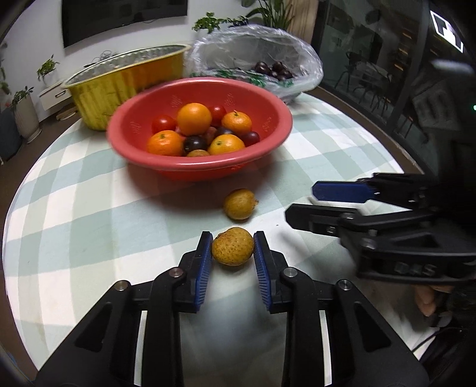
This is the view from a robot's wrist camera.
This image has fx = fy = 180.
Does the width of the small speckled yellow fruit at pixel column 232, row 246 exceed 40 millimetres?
Nope.
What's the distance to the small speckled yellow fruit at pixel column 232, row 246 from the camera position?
Approx. 10.9 centimetres.
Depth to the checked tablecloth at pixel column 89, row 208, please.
Approx. 14.9 centimetres.
